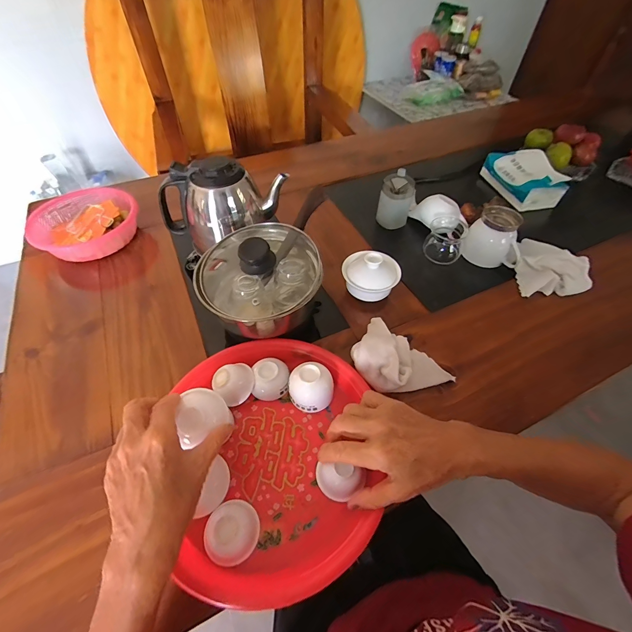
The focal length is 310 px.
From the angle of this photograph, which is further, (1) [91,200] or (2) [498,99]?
(2) [498,99]

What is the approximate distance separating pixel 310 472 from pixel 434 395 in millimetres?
179

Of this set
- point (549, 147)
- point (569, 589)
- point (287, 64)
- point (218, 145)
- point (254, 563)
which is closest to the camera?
point (254, 563)

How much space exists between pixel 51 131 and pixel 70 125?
0.082m

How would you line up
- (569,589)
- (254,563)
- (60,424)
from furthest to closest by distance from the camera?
(569,589) → (60,424) → (254,563)

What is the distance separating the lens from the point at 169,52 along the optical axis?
1198mm

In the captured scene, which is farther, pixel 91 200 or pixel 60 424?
pixel 91 200

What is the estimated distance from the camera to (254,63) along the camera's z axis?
3.836 feet

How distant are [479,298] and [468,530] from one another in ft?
2.527

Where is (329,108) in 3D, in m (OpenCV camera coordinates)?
(0.056, -0.875, 1.323)

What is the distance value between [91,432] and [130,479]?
18.1 centimetres

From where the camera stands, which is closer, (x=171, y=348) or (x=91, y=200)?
(x=171, y=348)

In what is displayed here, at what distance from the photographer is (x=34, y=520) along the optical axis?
1.016 ft

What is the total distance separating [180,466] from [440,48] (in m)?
1.943

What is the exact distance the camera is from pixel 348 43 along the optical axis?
1.386 metres

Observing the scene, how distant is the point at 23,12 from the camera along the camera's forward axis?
115.4 centimetres

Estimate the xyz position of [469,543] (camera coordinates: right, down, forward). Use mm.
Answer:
(432, 640, 884)

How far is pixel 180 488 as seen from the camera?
0.785 feet

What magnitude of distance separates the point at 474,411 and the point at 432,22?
186.1 centimetres

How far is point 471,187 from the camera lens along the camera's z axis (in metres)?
0.748

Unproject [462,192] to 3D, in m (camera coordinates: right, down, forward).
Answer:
(0.356, -0.300, 0.762)

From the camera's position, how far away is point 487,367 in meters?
0.430

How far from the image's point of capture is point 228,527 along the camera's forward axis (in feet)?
0.943
